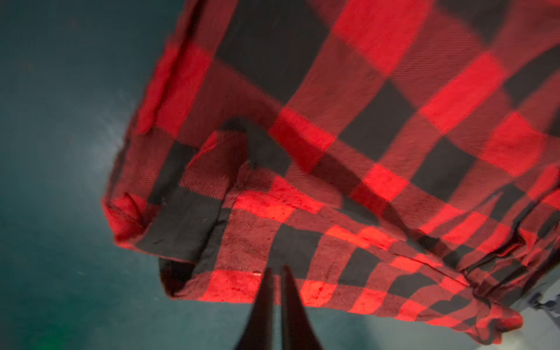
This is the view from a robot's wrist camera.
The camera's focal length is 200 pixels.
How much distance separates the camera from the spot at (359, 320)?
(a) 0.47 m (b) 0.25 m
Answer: (b) 0.25 m
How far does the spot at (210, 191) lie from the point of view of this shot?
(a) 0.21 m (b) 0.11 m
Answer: (b) 0.11 m
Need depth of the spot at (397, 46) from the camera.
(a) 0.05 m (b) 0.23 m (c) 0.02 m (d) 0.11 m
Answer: (d) 0.11 m
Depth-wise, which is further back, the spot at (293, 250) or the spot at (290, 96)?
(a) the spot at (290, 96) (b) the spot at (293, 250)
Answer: (b) the spot at (293, 250)
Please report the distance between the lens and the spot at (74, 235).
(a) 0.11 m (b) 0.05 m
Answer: (a) 0.11 m
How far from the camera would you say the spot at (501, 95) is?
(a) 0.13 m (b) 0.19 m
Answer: (a) 0.13 m
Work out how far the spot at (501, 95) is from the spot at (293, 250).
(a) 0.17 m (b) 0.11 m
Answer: (a) 0.17 m
